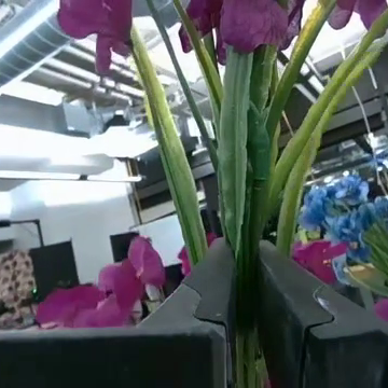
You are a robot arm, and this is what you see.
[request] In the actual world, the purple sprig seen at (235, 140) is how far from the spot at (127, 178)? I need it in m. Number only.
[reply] 5.34
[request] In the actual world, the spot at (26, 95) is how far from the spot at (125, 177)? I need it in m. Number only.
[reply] 1.86
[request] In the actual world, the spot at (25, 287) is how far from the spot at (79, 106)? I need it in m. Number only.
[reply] 2.15
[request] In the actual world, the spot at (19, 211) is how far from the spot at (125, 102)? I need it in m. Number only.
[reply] 1.97
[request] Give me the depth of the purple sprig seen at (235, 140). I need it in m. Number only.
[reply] 0.10
